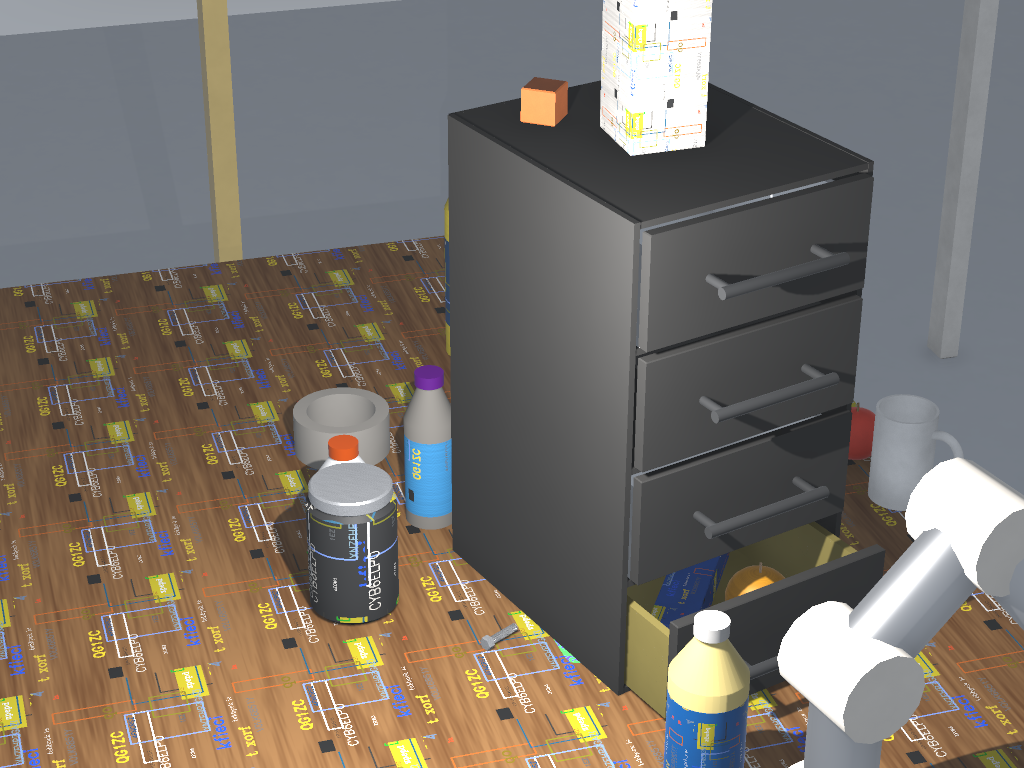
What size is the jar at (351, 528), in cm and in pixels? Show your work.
True span ≈ 15.5 cm
Endpoints: (349, 462), (354, 624)
Span in pixels = √((354 − 349)² + (624 − 462)²) = 162 px
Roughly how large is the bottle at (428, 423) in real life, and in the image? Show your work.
True span ≈ 17.7 cm
Endpoints: (428, 365), (428, 529)
Span in pixels = 529 − 365 = 164 px
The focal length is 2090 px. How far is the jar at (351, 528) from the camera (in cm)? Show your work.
Depth = focal length × true span ÷ span in pixels = 2090 × 15.5 ÷ 162 = 200.0 cm
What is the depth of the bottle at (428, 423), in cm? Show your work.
Depth = focal length × true span ÷ span in pixels = 2090 × 17.7 ÷ 164 = 225.6 cm
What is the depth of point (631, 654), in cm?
189.5
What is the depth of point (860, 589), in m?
1.927
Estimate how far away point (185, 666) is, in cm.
195.1
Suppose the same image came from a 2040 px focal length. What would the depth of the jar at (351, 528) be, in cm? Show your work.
Depth = focal length × true span ÷ span in pixels = 2040 × 15.5 ÷ 162 = 195.2 cm
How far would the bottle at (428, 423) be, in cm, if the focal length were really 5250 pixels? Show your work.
Depth = focal length × true span ÷ span in pixels = 5250 × 17.7 ÷ 164 = 566.6 cm
